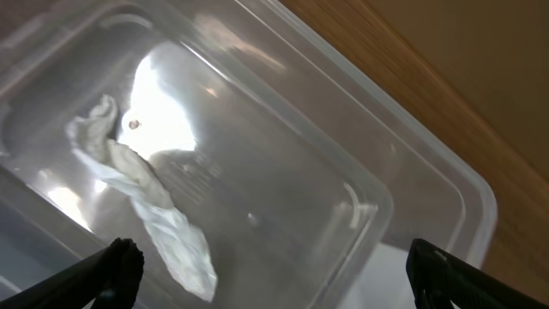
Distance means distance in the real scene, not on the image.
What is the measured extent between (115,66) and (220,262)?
17.4cm

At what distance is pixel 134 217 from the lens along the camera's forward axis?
7.95 inches

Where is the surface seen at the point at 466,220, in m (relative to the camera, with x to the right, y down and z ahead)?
(0.108, 0.036, 0.156)

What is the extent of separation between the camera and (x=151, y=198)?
8.00 inches

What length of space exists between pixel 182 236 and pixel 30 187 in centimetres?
11.2

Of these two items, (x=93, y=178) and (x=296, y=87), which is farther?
(x=296, y=87)

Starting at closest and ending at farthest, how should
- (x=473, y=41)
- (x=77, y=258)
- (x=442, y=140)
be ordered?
(x=77, y=258), (x=473, y=41), (x=442, y=140)

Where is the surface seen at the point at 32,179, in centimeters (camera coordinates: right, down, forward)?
(-17.2, 1.7, 19.5)

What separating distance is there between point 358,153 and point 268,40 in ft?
0.43

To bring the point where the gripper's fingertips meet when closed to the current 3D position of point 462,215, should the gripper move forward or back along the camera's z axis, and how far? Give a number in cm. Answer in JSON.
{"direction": "forward", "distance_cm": 6.3}

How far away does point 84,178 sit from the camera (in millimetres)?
198

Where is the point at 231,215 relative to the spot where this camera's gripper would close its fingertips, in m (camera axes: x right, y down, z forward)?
(-0.034, 0.013, 0.126)

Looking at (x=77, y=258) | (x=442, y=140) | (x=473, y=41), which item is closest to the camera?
(x=77, y=258)

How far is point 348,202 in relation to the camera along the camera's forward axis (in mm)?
245

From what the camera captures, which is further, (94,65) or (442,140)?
(442,140)

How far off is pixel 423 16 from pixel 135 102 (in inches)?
10.46

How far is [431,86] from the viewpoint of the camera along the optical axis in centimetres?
28.9

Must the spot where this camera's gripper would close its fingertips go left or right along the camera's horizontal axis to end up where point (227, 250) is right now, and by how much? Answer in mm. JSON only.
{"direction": "left", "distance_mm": 36}

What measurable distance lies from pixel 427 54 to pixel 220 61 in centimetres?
20.9

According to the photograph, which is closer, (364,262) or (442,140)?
(364,262)

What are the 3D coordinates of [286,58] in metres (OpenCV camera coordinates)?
(0.011, -0.089, 0.256)

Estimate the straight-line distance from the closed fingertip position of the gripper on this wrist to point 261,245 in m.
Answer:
0.13

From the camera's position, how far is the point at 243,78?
0.795ft

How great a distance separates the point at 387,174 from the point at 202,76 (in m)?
0.19

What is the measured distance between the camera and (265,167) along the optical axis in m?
0.23

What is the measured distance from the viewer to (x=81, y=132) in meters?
0.20

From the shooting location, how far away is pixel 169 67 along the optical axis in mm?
229
